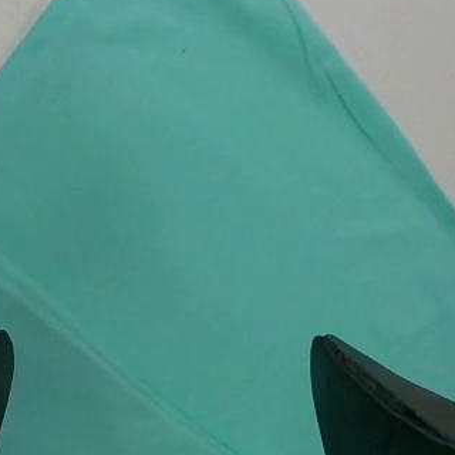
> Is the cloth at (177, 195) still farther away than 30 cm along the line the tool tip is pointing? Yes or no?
No
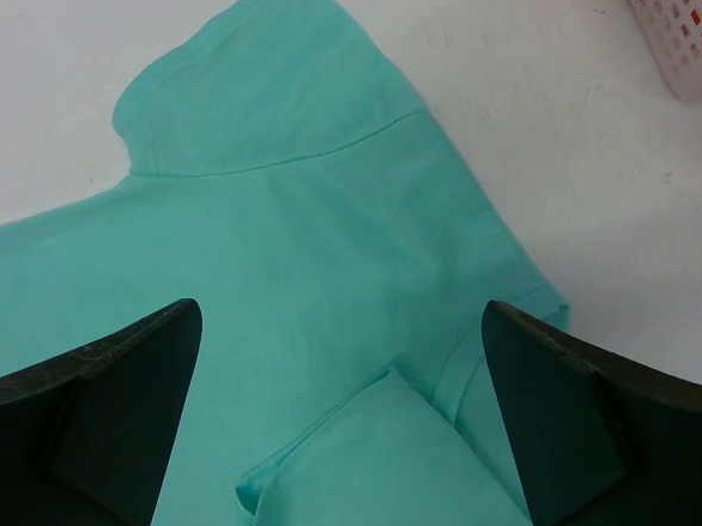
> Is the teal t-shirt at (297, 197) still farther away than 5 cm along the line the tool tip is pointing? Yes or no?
Yes
